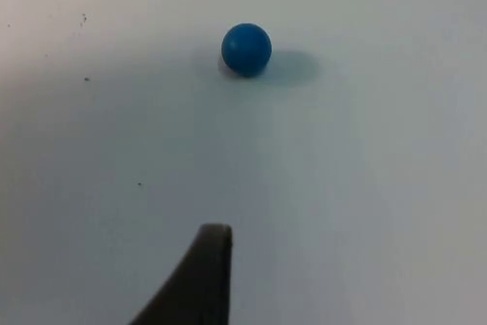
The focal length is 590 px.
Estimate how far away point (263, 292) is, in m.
0.38
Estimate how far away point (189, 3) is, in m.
0.55
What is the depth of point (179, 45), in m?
0.52
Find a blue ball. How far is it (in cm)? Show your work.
Pixel: (244, 50)
Endpoints: (246, 23), (246, 77)
Apparent size = 77 - 23 = 54 px
Physical size ~ 4.3 cm
Depth = focal length * physical size / apparent size = 590 * 4.3 / 54 = 47.0 cm
